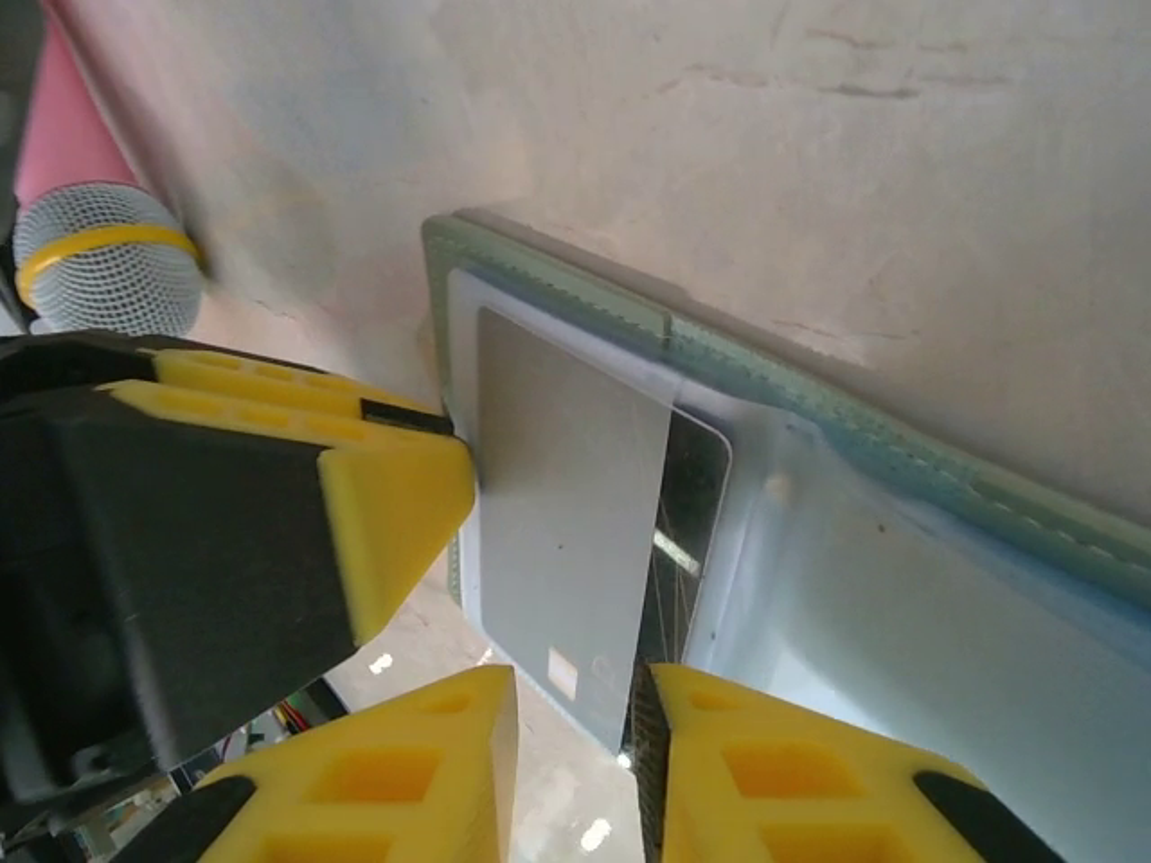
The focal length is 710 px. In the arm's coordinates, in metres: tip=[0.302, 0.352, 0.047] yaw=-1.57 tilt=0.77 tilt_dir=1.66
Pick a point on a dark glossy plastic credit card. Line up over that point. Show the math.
Dark glossy plastic credit card: pixel (567, 540)
Going straight down, the gripper lands at: (693, 601)
Gap right in the picture ≈ -0.029 m
Gap up in the picture ≈ -0.004 m
Picture right, in the arm's axes = (cos(yaw), sin(yaw)) = (cos(-1.57), sin(-1.57)) = (0.001, -1.000)
Picture up, in the arm's axes = (-sin(yaw), cos(yaw)) = (1.000, 0.001)
Move = gap right · picture right + gap up · picture up = -0.029 · (0.001, -1.000) + (-0.004) · (1.000, 0.001) = (-0.004, 0.029) m
Goal = tip + move = (0.302, 0.352) + (-0.004, 0.029) = (0.298, 0.381) m
Length of the move = √((-0.004)² + 0.029²) = 0.029 m
Lined up to begin with (within 0.02 m)? 0.029 ≥ 0.02, so no
